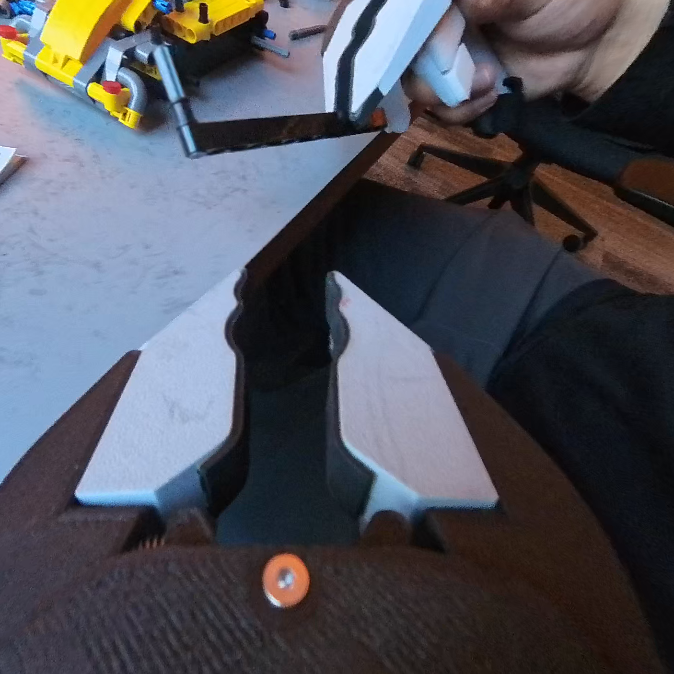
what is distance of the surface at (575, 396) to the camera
20.3 centimeters
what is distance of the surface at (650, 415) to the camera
17.6 centimeters
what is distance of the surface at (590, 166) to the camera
91.7 centimeters
